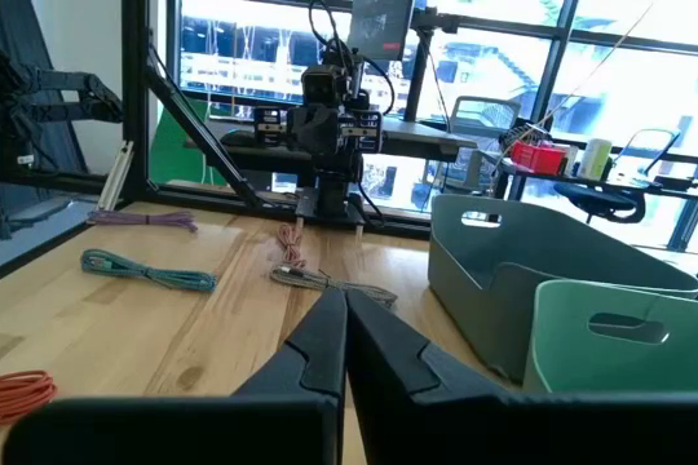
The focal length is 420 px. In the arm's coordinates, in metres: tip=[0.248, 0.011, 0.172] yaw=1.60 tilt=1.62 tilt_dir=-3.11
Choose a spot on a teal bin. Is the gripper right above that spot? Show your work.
Teal bin: at (621, 340)
Spot straight below the gripper: below the image
Error right in the image: about 0.257 m
Error up in the image: about 0.195 m
Image right, in the arm's axes = (cos(yaw), sin(yaw)) = (cos(1.60), sin(1.60)) = (-0.029, 1.000)
Image up, in the arm's axes = (-sin(yaw), cos(yaw)) = (-1.000, -0.029)
Move = error right * image right + error up * image up = 0.257 * (-0.029, 1.000) + 0.195 * (-1.000, -0.029) = (-0.202, 0.251) m
New position = tip + move = (0.248, 0.011) + (-0.202, 0.251) = (0.046, 0.262) m
Distance to move = sqrt((-0.202)^2 + 0.251^2) = 0.322 m
Lined up (within 0.02 m)? 0.322 >= 0.02, so no
